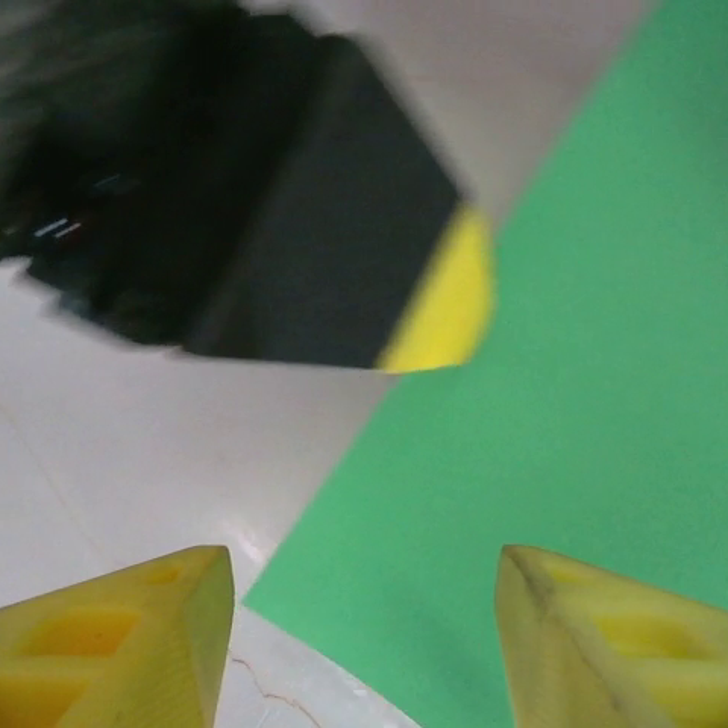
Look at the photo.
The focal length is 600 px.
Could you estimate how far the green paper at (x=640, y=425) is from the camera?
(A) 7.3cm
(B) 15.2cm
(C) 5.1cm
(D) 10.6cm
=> (B) 15.2cm
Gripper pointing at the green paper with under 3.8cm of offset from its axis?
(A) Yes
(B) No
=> (B) No
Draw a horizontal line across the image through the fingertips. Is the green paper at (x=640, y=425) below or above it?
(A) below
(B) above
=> (B) above
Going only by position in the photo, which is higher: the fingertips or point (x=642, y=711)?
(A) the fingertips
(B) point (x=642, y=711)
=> (A) the fingertips
